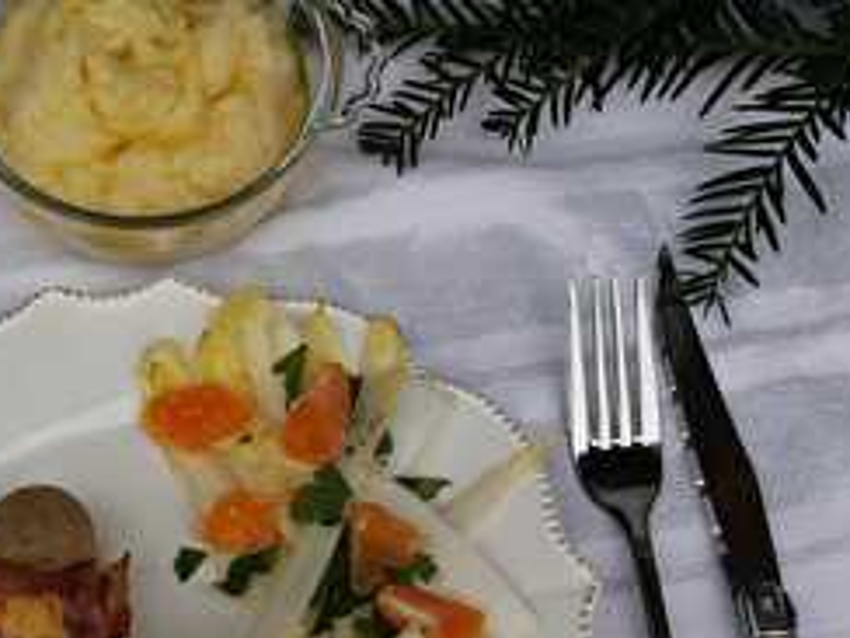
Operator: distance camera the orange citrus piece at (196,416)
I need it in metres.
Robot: Looks like 0.686m.
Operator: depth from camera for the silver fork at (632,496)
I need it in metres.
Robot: It's about 0.692m away.
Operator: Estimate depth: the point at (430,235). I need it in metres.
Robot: I'd estimate 0.739m.
